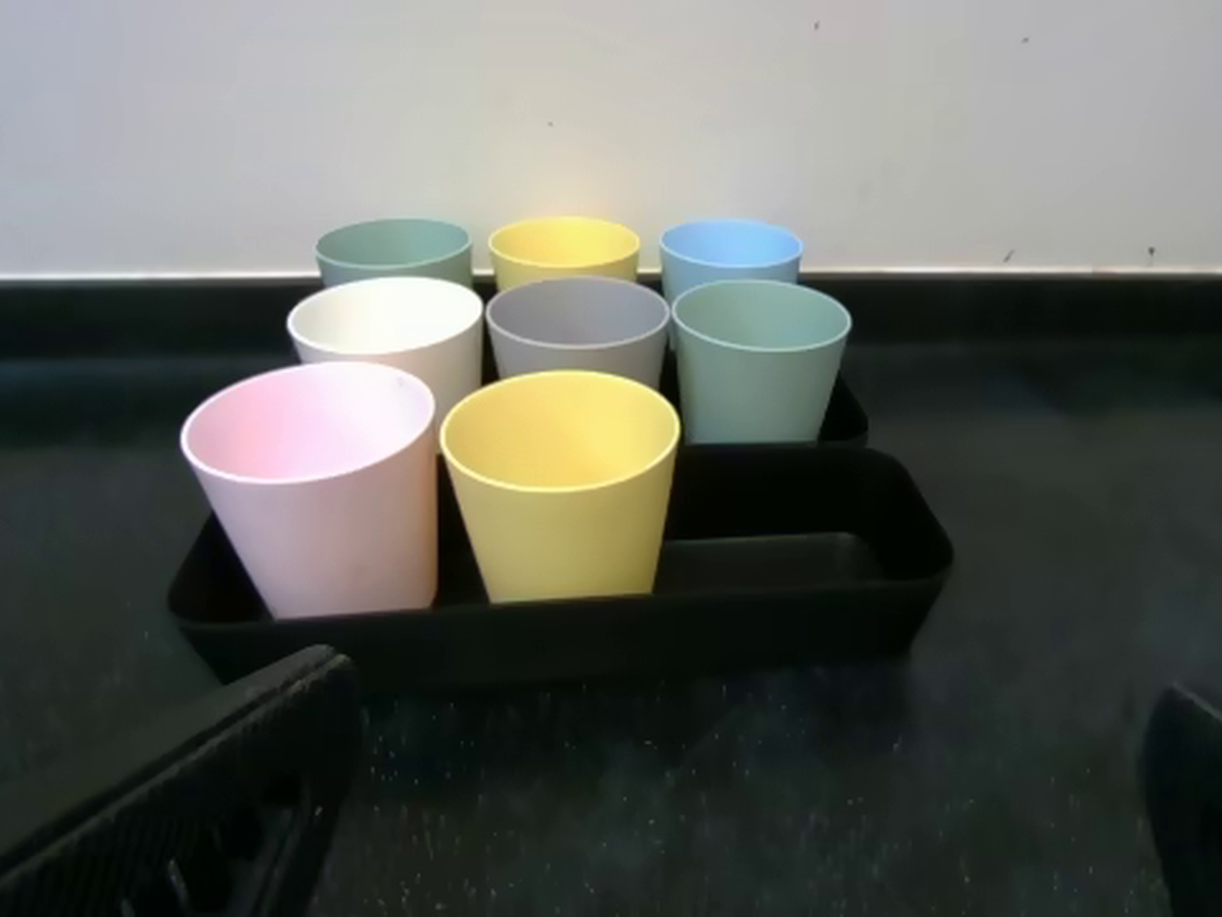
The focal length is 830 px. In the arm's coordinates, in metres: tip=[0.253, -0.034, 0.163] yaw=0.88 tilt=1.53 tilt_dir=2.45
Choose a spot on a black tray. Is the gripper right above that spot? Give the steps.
Black tray: pixel (808, 548)
Spot straight below the gripper: below the picture
Error right in the picture ~ 0.035 m
Error up in the picture ~ 0.223 m
Picture right, in the arm's axes = (cos(yaw), sin(yaw)) = (cos(0.88), sin(0.88)) = (0.637, 0.771)
Picture up, in the arm's axes = (-sin(yaw), cos(yaw)) = (-0.771, 0.637)
Move = error right * picture right + error up * picture up = 0.035 * (0.637, 0.771) + 0.223 * (-0.771, 0.637) = (-0.150, 0.169) m
Target = tip + move = (0.253, -0.034) + (-0.150, 0.169) = (0.103, 0.135) m
Distance to move = sqrt((-0.150)**2 + 0.169**2) = 0.226 m
Lined up (within 0.02 m)? 0.226 >= 0.02, so no
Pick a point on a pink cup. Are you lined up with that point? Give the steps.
Pink cup: pixel (309, 449)
Spot straight below the gripper: below the picture
Error right in the picture ~ -0.147 m
Error up in the picture ~ 0.176 m
Picture right, in the arm's axes = (cos(yaw), sin(yaw)) = (cos(0.88), sin(0.88)) = (0.637, 0.771)
Picture up, in the arm's axes = (-sin(yaw), cos(yaw)) = (-0.771, 0.637)
Move = error right * picture right + error up * picture up = -0.147 * (0.637, 0.771) + 0.176 * (-0.771, 0.637) = (-0.229, -0.001) m
Target = tip + move = (0.253, -0.034) + (-0.229, -0.001) = (0.024, -0.035) m
Distance to move = sqrt((-0.229)**2 + (-0.001)**2) = 0.229 m
Lined up (within 0.02 m)? 0.229 >= 0.02, so no
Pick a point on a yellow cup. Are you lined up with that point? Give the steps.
Yellow cup: pixel (558, 436)
Spot straight below the gripper: below the picture
Error right in the picture ~ -0.064 m
Error up in the picture ~ 0.198 m
Picture right, in the arm's axes = (cos(yaw), sin(yaw)) = (cos(0.88), sin(0.88)) = (0.637, 0.771)
Picture up, in the arm's axes = (-sin(yaw), cos(yaw)) = (-0.771, 0.637)
Move = error right * picture right + error up * picture up = -0.064 * (0.637, 0.771) + 0.198 * (-0.771, 0.637) = (-0.193, 0.077) m
Target = tip + move = (0.253, -0.034) + (-0.193, 0.077) = (0.060, 0.043) m
Distance to move = sqrt((-0.193)**2 + 0.077**2) = 0.208 m
Lined up (within 0.02 m)? 0.208 >= 0.02, so no
